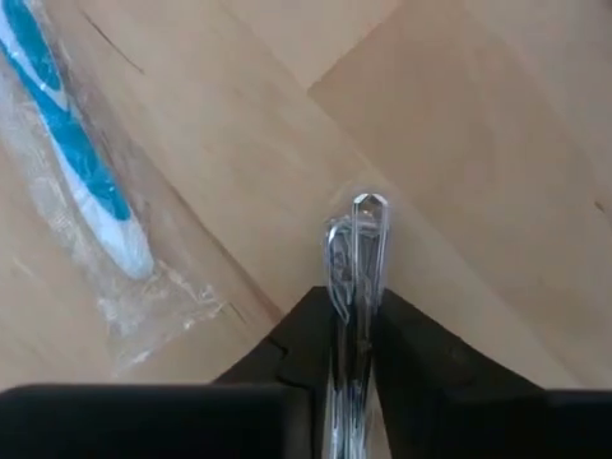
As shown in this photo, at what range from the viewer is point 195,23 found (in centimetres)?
12.2

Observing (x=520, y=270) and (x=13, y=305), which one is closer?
(x=520, y=270)

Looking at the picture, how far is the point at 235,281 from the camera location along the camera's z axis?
11.7 centimetres

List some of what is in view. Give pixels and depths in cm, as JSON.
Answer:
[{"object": "blue-and-white toothbrush", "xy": [64, 140], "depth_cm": 12.1}]

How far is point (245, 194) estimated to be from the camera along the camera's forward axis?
11.7cm

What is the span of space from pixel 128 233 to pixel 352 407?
0.258 feet

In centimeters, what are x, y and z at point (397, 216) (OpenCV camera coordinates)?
(2.5, -0.4, 11.1)

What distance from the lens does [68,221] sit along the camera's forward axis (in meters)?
0.125

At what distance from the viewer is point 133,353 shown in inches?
4.72

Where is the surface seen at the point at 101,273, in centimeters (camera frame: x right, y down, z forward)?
(-6.0, 1.3, 12.2)

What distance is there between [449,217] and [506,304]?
0.089ft

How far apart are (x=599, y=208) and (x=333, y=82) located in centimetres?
7.8

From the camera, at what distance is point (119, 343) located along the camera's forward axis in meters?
0.121

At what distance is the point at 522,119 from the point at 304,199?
6.2 centimetres

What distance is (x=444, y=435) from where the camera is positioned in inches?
2.28

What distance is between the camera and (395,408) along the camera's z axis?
80mm
